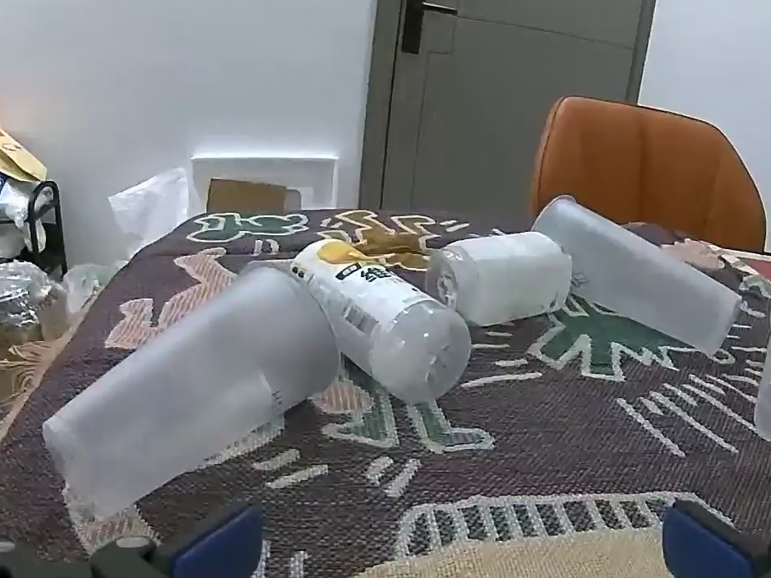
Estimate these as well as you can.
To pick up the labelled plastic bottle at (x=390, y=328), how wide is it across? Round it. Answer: 6 centimeters.
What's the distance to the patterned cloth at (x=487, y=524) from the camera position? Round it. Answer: 28 centimeters.
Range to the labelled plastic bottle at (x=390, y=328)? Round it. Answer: 34 centimeters.
